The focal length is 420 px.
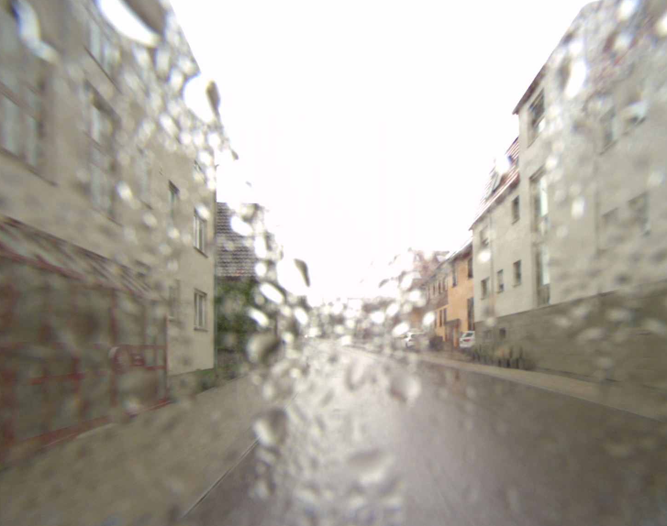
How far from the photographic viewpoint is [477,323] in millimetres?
23866

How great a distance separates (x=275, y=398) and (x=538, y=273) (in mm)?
11919

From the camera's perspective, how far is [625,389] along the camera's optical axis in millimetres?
10230

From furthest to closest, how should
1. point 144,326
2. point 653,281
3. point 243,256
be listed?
1. point 243,256
2. point 653,281
3. point 144,326

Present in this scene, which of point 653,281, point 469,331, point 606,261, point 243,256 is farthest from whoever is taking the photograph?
point 469,331

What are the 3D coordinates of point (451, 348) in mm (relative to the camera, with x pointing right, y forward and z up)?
(9487, 31921, -6783)

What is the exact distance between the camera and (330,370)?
18.8 metres

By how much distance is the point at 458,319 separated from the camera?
29894 mm

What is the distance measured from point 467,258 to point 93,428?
1019 inches

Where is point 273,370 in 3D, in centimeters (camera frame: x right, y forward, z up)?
(-263, 1845, -488)

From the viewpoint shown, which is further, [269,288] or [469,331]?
[469,331]

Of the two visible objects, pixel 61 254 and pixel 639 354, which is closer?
pixel 61 254

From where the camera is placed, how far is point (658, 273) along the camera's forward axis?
945 cm

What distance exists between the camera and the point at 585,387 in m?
11.1

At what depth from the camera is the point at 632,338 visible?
32.9 ft

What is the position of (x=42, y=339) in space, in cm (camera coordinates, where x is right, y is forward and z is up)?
(-347, 525, -95)

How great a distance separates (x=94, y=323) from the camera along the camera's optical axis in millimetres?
6415

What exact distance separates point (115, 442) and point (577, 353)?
514 inches

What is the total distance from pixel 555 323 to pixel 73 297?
567 inches

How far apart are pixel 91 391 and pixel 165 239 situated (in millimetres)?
6527

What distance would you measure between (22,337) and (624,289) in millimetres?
12656

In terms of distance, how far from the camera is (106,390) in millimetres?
6544

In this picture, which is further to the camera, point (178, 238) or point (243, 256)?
point (243, 256)
